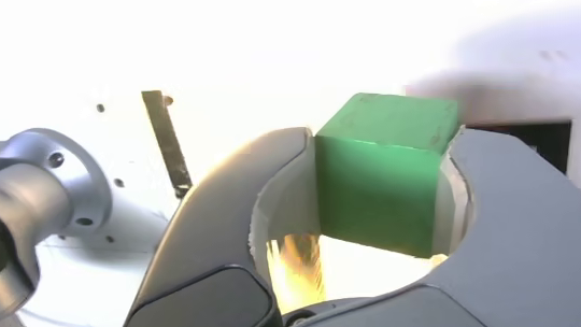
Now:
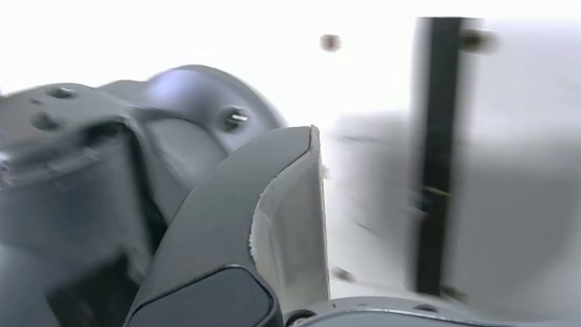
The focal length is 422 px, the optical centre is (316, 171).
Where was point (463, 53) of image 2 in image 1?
[165, 107]
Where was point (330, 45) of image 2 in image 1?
[101, 109]
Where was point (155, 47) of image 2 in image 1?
[9, 119]
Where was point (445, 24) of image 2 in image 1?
[152, 92]
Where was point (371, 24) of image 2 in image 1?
[117, 95]
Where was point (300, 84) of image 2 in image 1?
[94, 133]
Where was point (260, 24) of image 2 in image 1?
[62, 101]
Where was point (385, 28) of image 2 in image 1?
[124, 97]
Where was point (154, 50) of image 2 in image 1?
[9, 121]
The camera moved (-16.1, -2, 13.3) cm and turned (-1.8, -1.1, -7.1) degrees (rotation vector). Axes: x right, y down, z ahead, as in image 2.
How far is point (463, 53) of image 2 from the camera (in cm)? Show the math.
In image 1: (165, 107)
Lens distortion: small
With the camera's turn undone = (165, 107) rotated by (1.8, 1.1, 7.1) degrees = (183, 76)
Shift in x = 183 − 463 = -280 px
Pixels from centre = 183 − 316 = -133 px
Depth = (focal length × move right − pixels from centre × move ahead) ÷ shift = (422 × (-16.1) − (-133) × 13.3) ÷ (-280) = (-6794.2 − (-1768.9)) ÷ (-280) = -5025.3 ÷ (-280) = 17.9 cm
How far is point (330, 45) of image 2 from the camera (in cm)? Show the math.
In image 1: (101, 109)
Lens distortion: small
With the camera's turn undone = (101, 109) rotated by (1.8, 1.1, 7.1) degrees = (120, 70)
Shift in x = 120 − 330 = -210 px
Pixels from centre = 120 − 316 = -196 px
Depth = (focal length × move right − pixels from centre × move ahead) ÷ shift = (422 × (-16.1) − (-196) × 13.3) ÷ (-210) = (-6794.2 − (-2606.8)) ÷ (-210) = -4187.4 ÷ (-210) = 19.9 cm
